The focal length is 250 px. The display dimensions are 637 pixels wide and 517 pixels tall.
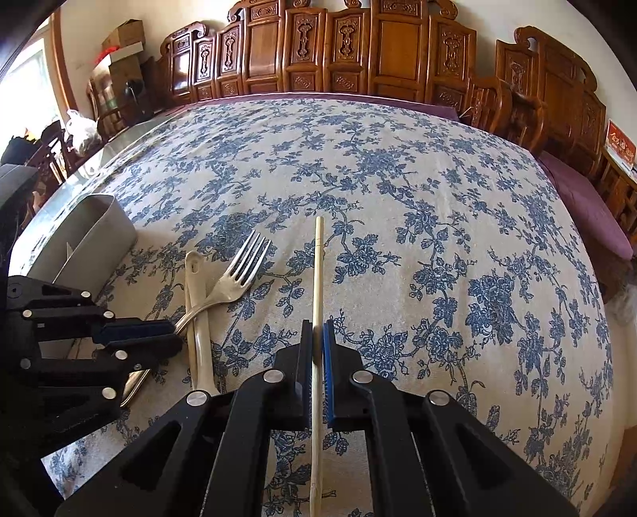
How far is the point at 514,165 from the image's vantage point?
294mm

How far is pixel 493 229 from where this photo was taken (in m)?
0.199

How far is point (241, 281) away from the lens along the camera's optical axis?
0.175 metres

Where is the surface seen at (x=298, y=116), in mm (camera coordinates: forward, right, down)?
(399, -34, -287)

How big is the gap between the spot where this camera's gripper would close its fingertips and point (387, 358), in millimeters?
46

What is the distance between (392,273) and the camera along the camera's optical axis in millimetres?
175

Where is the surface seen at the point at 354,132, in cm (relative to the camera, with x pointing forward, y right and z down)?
(33.7, 5.8, -21.1)

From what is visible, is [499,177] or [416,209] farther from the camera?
[499,177]

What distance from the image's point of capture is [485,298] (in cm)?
15.4

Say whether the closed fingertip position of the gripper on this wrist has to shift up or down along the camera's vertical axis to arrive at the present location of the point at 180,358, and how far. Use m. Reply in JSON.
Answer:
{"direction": "down", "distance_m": 0.025}

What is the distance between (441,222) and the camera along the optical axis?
0.206 m

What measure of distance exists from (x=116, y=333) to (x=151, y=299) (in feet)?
0.219

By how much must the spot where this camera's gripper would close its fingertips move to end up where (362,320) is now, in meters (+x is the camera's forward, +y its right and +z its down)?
(0.025, 0.028, -0.003)

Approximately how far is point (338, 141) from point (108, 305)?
34.7 cm

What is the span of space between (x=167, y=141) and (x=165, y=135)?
6.3cm

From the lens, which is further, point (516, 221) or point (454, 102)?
point (454, 102)

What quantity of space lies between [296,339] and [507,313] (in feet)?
0.525

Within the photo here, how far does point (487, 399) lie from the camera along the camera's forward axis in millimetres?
111

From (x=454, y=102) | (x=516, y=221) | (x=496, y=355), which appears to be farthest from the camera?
(x=454, y=102)

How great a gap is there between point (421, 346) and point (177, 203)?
28.6 cm

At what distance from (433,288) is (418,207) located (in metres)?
0.093

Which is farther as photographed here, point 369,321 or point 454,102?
point 454,102

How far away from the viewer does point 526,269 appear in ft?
0.548

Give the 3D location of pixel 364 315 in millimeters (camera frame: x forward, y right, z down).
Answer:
(156, 31, 31)

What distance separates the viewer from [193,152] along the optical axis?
34.1 centimetres

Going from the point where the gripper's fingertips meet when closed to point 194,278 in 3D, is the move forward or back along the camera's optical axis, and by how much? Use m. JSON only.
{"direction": "forward", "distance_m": 0.041}

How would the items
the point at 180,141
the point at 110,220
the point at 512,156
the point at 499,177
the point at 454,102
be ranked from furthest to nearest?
the point at 454,102 > the point at 180,141 > the point at 512,156 > the point at 499,177 > the point at 110,220
